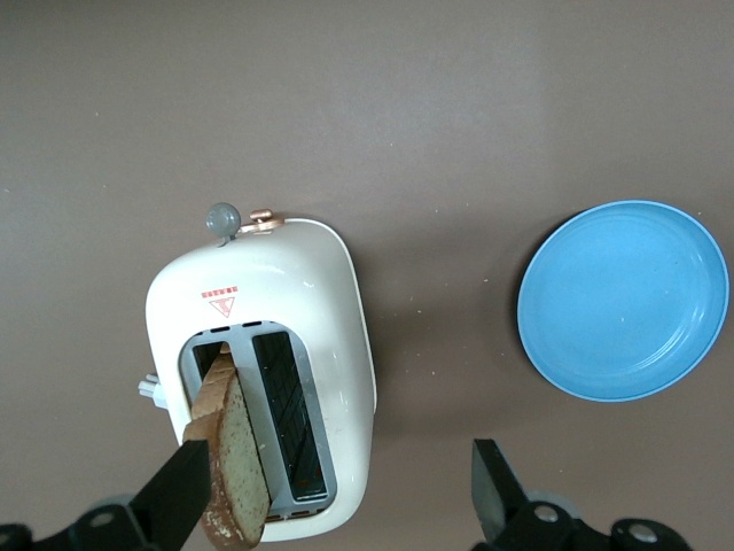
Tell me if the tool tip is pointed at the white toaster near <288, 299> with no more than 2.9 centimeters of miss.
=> no
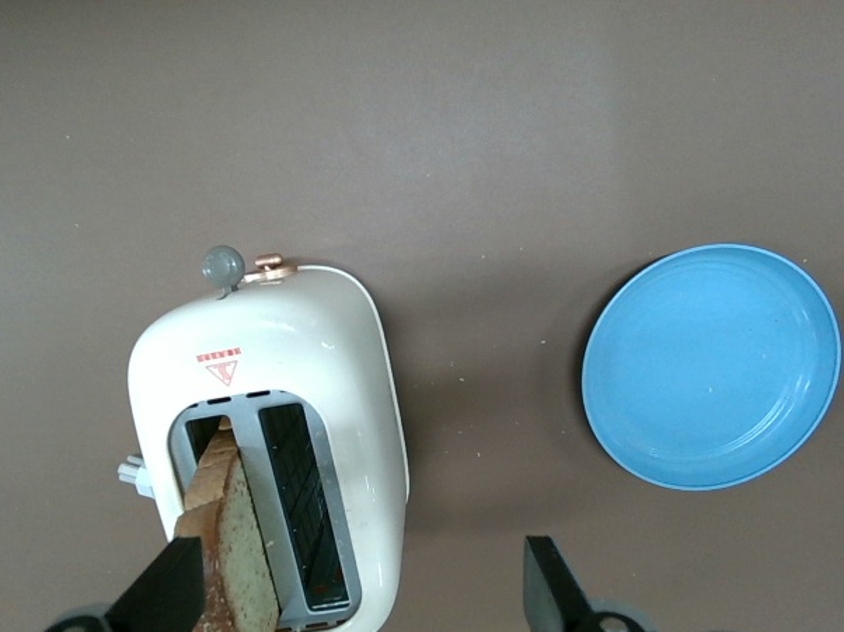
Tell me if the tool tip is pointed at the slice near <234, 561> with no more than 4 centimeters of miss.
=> no
